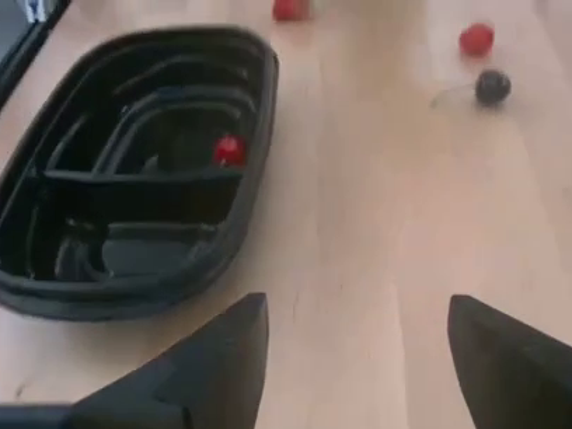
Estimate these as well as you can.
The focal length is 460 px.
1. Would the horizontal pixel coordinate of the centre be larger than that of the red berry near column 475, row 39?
no
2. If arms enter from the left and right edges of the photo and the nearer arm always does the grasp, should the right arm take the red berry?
yes
